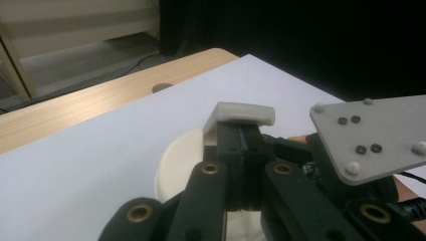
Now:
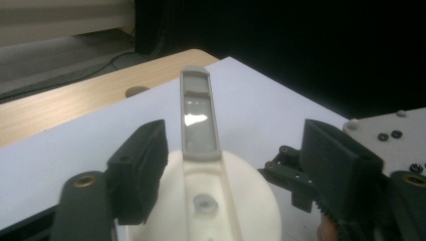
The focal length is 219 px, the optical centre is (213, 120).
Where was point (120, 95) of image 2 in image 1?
[147, 91]
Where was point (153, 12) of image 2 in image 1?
[176, 15]
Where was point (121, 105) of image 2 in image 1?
[148, 99]
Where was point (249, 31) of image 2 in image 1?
[270, 29]
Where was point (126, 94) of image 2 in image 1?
[152, 90]
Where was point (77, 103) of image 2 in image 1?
[110, 99]
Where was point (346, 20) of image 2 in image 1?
[371, 12]
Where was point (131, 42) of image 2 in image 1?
[156, 45]
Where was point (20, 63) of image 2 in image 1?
[59, 68]
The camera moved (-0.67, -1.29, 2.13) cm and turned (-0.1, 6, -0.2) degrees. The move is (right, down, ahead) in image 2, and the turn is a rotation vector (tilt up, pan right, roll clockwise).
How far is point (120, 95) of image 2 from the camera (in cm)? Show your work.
Same point in image 1: (147, 91)
Lens distortion: small
Without the rotation = (147, 91) rotated by (0.1, -6, 0.2) degrees = (121, 89)
Disparity in y = 89 - 95 = -6 px, too small to triangulate
Depth ≈ 37.3 cm
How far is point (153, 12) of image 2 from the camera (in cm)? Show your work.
Same point in image 1: (176, 15)
Lens distortion: small
Without the rotation = (176, 15) rotated by (0.1, -6, 0.2) degrees = (152, 12)
Disparity in x = 152 - 153 = -1 px, too small to triangulate
Depth ≈ 133.4 cm
